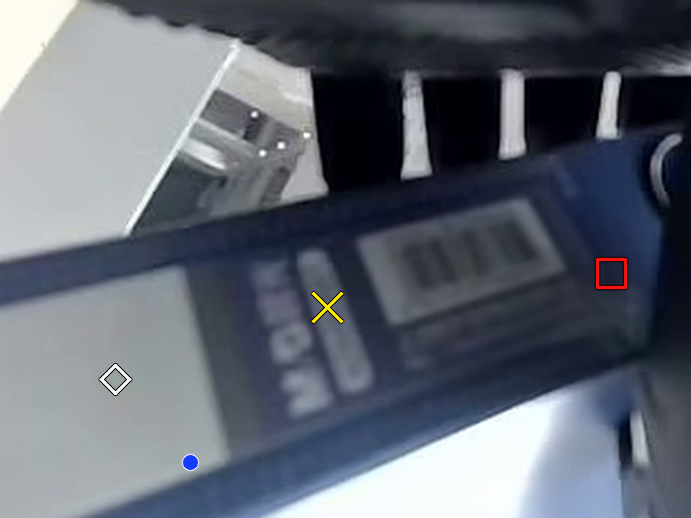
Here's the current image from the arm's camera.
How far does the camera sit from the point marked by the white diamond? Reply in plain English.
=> From the lens, the point marked by the white diamond is about 0.081 metres away.
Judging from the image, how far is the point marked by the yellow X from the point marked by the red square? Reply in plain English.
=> Going straight from the point marked by the yellow X to the point marked by the red square covers 0.035 metres.
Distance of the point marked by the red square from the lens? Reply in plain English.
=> In this image, the depth of the point marked by the red square is roughly 0.081 metres.
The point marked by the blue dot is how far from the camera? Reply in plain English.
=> The point marked by the blue dot appears at a camera distance of 0.077 metres.
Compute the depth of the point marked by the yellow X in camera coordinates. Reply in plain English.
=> The point marked by the yellow X lies at roughly 0.084 metres from the camera.
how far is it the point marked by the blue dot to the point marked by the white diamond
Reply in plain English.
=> distance from the point marked by the blue dot to the point marked by the white diamond is roughly 0.012 metres
